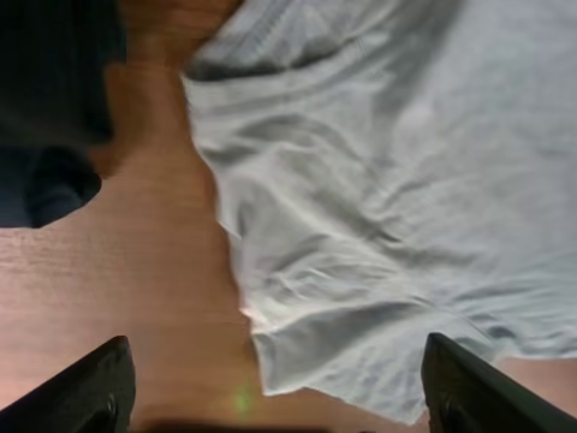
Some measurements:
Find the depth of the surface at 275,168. Around 8.5 inches
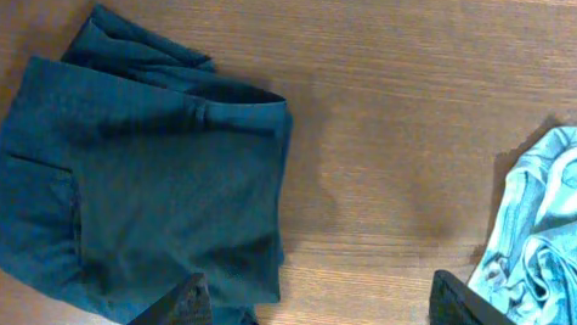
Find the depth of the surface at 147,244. Around 13.1 inches
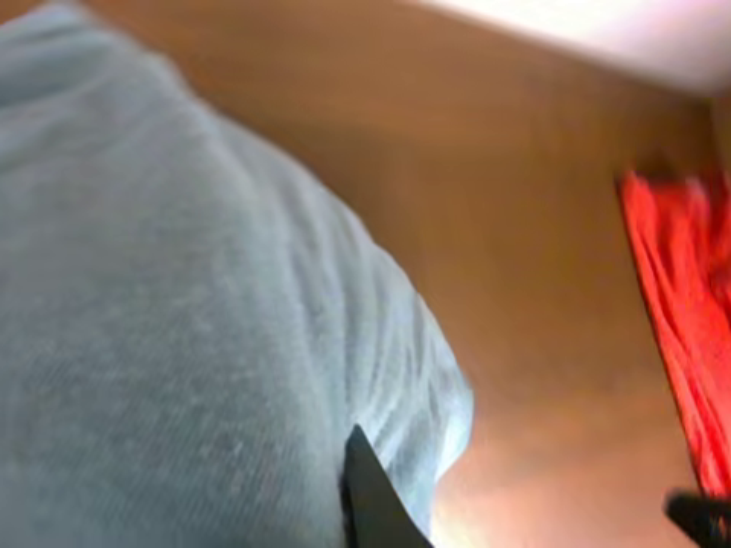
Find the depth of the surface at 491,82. Around 21.1 inches
